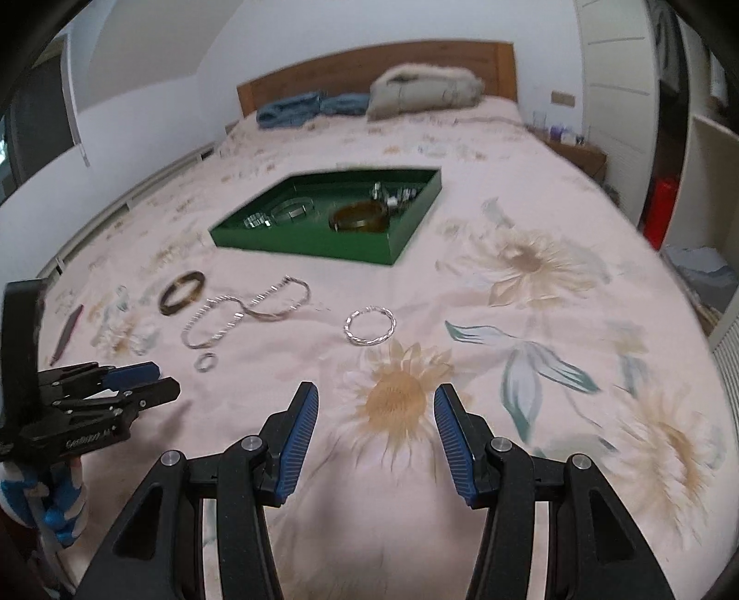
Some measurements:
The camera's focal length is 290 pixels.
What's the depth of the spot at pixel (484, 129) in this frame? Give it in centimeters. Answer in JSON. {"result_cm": 80.3}
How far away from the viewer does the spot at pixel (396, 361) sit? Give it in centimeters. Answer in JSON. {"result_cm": 19.3}
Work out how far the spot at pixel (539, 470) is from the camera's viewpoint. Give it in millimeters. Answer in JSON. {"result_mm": 66}
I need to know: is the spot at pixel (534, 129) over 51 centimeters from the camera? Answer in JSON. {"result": true}
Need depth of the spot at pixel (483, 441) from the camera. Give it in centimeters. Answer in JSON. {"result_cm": 7.8}
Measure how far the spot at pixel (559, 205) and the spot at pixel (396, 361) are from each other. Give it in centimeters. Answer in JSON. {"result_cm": 33.4}
